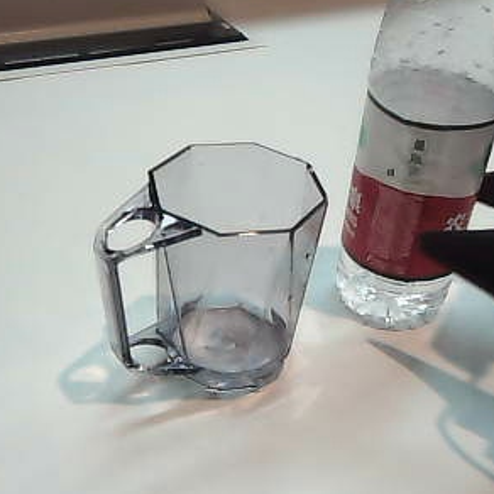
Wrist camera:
Set the gripper width for the mug seen at column 232, row 212: how wide is it, in centimeters?
=> 9.8 cm
Let me know the depth of the bottle. I need it in centimeters.
=> 34.9 cm
what depth is the mug seen at column 232, row 212 at
I need it in centimeters.
=> 37.6 cm
